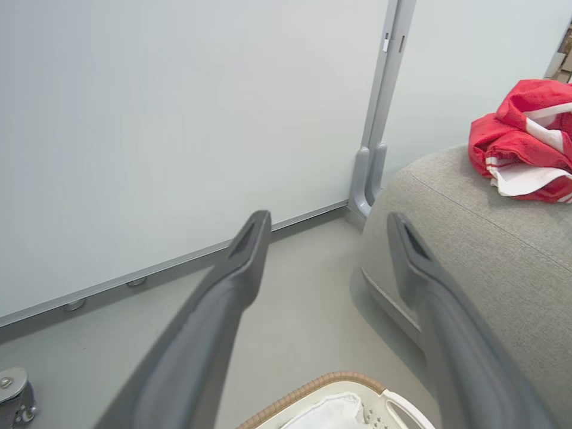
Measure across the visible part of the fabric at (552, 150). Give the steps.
True span ≈ 15.5 cm
Opposite edges: (547, 201), (559, 82)
Span in pixels = √((559 - 547)² + (201 - 82)²) = 120 px
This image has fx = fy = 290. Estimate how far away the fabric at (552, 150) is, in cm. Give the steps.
Distance from the camera = focal length · true span / span in pixels = 290 · 15.5 / 120 = 37.5 cm
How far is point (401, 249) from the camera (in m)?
0.090
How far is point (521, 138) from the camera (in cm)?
35.8
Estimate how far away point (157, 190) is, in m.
0.491
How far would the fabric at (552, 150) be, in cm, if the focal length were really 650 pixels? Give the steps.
Distance from the camera = focal length · true span / span in pixels = 650 · 15.5 / 120 = 84.0 cm
